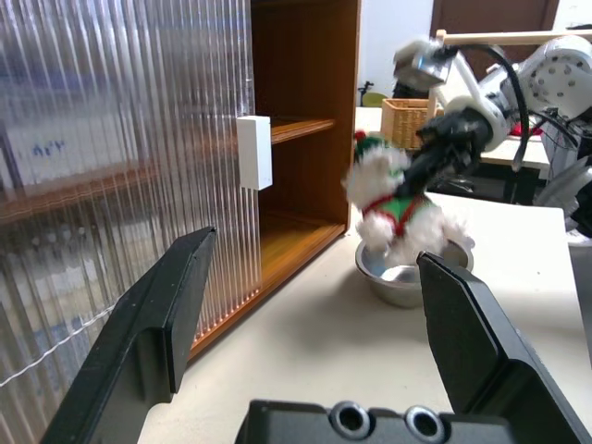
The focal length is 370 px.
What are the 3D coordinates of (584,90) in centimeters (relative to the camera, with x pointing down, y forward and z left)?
(-11.8, 31.7, -25.4)

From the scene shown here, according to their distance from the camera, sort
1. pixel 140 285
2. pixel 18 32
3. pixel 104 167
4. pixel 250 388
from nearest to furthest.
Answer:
pixel 140 285
pixel 18 32
pixel 104 167
pixel 250 388

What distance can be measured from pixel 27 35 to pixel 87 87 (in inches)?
1.28

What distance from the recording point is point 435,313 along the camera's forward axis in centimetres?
9.7

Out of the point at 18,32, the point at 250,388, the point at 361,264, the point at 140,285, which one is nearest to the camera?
the point at 140,285

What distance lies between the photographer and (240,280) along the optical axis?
34.3 centimetres

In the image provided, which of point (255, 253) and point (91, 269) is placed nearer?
point (91, 269)

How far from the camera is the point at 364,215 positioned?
349mm

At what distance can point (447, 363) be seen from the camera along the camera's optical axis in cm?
8.8

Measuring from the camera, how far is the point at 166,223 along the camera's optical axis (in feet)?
0.836

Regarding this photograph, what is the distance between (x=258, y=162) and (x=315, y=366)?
0.578 ft

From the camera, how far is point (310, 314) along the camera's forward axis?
1.205 feet

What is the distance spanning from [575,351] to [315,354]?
230mm

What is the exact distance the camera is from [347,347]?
0.325 m

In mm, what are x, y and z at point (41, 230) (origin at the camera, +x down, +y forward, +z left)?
(3, 185, 130)

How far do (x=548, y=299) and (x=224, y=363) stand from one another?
0.342m

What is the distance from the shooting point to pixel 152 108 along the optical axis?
0.226 m

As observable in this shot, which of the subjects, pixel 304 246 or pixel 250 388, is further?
pixel 304 246

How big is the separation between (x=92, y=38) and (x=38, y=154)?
0.067m

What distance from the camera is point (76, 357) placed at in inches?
8.47

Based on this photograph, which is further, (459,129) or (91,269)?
(459,129)

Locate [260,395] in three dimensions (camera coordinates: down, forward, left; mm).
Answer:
(131, 277, 27)

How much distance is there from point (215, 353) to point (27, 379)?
5.79 inches
